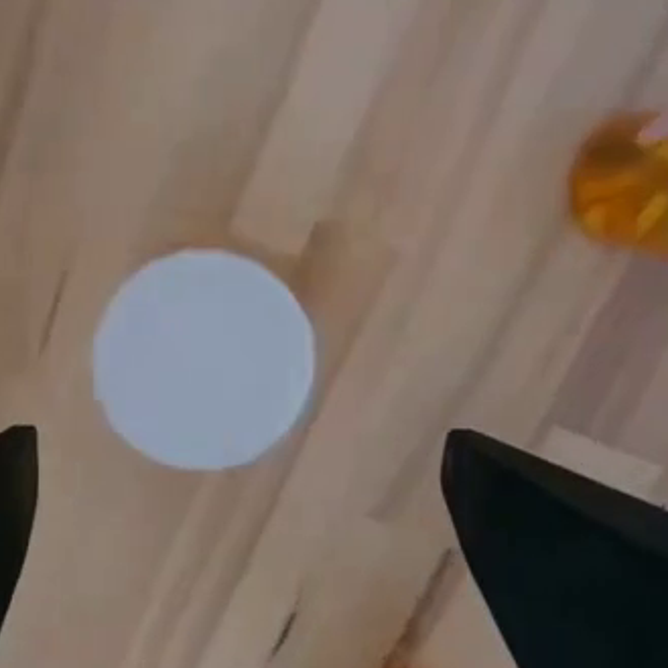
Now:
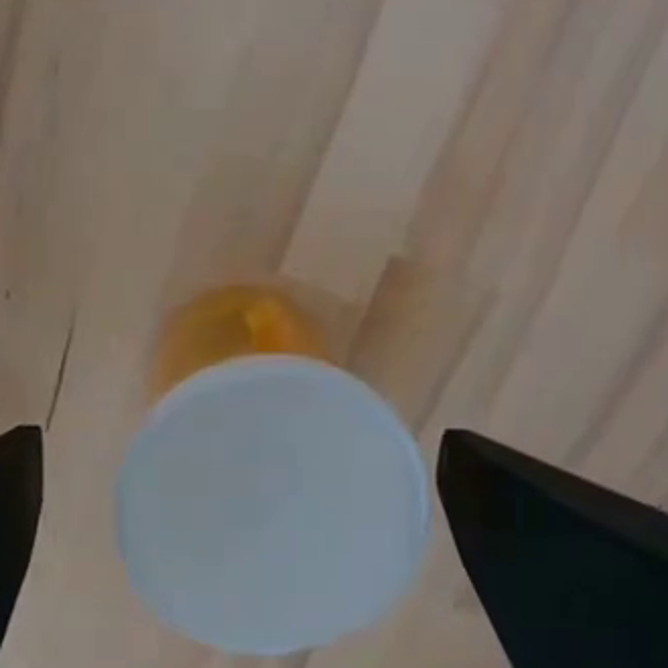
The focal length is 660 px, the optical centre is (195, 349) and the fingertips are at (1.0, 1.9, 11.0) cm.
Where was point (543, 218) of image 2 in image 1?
[433, 194]
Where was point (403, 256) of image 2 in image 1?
[325, 222]
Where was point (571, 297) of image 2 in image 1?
[456, 258]
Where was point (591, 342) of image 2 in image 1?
[473, 295]
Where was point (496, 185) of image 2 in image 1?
[397, 168]
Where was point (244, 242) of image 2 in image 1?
[203, 200]
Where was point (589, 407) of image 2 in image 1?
[473, 349]
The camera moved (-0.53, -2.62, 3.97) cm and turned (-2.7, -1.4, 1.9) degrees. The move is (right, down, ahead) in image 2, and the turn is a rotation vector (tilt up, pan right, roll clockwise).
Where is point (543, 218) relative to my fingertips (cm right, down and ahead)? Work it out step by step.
In image 1: (433, 194)
Lens distortion: small
With the camera's turn undone = (433, 194) rotated by (2.7, 1.4, -1.9) degrees = (449, 151)
Disparity in x = 449 - 543 = -94 px
Pixels from centre = 449 - 195 = 254 px
Depth = (focal length × move right - pixels from centre × move ahead) / disparity = (660 × (-0.53) - 254 × 3.97) / (-94) = (-349.8 - 1008.38) / (-94) = -1358.18 / (-94) = 14.4 cm
Right of the camera = (x - centre x) × depth / focal length = (543 - 195) × 14.4 / 660 = 7.6 cm
Down from the camera = (y - centre y) × depth / focal length = (218 - 349) × 14.4 / 660 = -2.9 cm
From the fingertips = (right, down, depth) - fingertips = (7.6, -2.9, 14.4) - (1.0, 1.9, 11.0) = (6.6, -4.8, 3.4) cm
Is that point where the fingertips would close? no
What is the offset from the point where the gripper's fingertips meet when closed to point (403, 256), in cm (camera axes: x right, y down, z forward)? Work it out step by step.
In image 1: (325, 222)
Lens distortion: small
With the camera's turn undone = (325, 222) rotated by (2.7, 1.4, -1.9) degrees = (338, 184)
Disparity in y = 184 - 256 = -72 px
Pixels from centre = 184 - 349 = -165 px
Depth = (focal length × move down - pixels from centre × move ahead) / disparity = (660 × (-2.62) - (-165) × 3.97) / (-72) = (-1729.2 - (-655.05)) / (-72) = -1074.15 / (-72) = 14.9 cm
Right of the camera = (x - centre x) × depth / focal length = (403 - 195) × 14.9 / 660 = 4.7 cm
Down from the camera = (y - centre y) × depth / focal length = (256 - 349) × 14.9 / 660 = -2.1 cm
From the fingertips = (right, down, depth) - fingertips = (4.7, -2.1, 14.9) - (1.0, 1.9, 11.0) = (3.7, -4.0, 3.9) cm
Is that point where the fingertips would close? no
